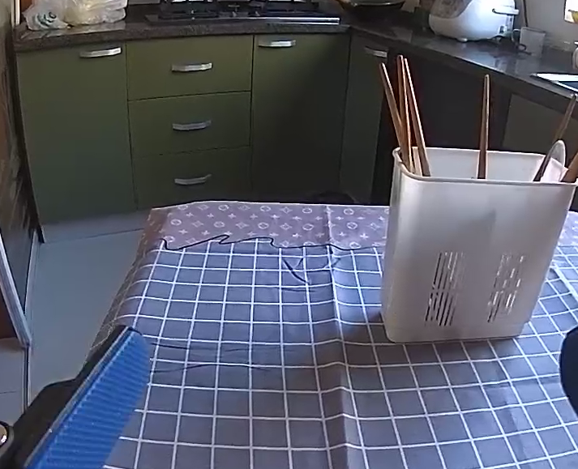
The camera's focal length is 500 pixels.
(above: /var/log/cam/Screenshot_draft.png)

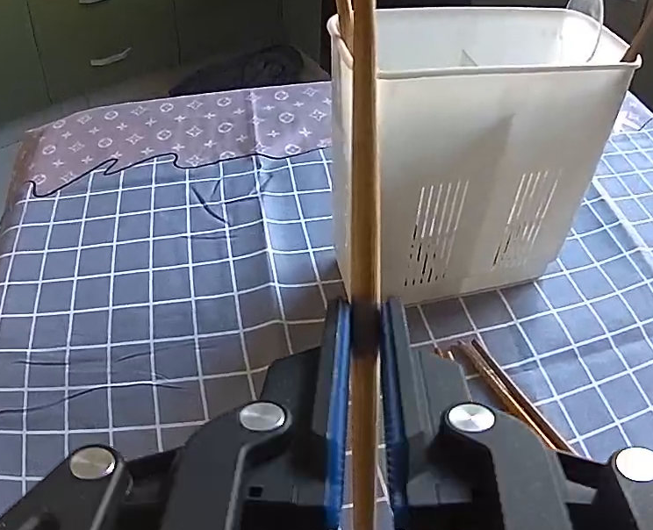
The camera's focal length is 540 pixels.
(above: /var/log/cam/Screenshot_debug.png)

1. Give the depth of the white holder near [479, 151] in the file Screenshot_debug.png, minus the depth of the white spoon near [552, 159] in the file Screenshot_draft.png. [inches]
-5.8 in
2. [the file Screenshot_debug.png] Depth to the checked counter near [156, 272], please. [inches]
13.1 in
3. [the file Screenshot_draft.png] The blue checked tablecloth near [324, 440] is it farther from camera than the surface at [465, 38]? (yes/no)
no
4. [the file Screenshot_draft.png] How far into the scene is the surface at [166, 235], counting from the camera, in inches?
22.4 in
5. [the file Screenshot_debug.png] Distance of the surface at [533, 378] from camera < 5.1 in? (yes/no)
no
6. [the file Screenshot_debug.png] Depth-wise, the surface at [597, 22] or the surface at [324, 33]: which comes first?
the surface at [597, 22]
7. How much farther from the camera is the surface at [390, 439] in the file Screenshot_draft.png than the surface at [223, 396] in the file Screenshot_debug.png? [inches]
2.0 in
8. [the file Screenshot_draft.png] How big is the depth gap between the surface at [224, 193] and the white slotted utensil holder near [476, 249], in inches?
65.5 in
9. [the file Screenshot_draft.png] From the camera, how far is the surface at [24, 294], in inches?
57.3 in
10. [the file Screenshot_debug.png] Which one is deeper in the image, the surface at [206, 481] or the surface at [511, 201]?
the surface at [511, 201]
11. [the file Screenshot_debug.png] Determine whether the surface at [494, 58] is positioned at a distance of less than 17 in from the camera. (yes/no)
yes
